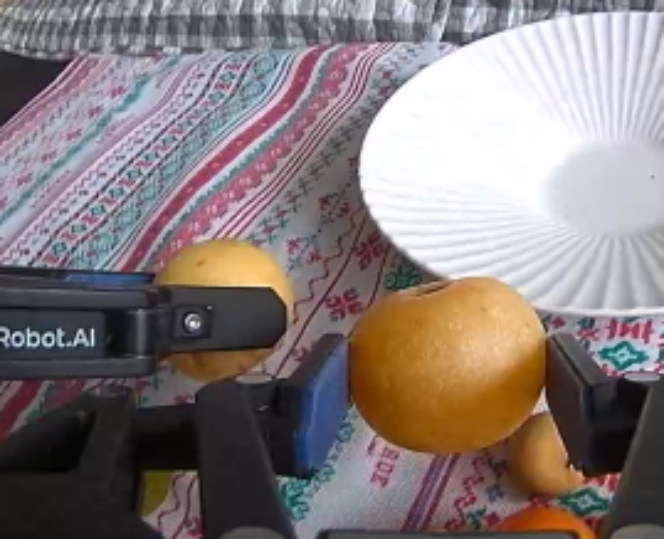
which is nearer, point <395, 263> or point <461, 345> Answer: point <461, 345>
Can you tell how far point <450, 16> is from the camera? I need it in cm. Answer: approx. 39.8 cm
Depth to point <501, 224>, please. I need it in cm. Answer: approx. 26.1 cm
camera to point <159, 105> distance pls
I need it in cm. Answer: approx. 47.4 cm
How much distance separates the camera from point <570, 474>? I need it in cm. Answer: approx. 17.6 cm
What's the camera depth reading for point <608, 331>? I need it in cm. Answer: approx. 21.4 cm
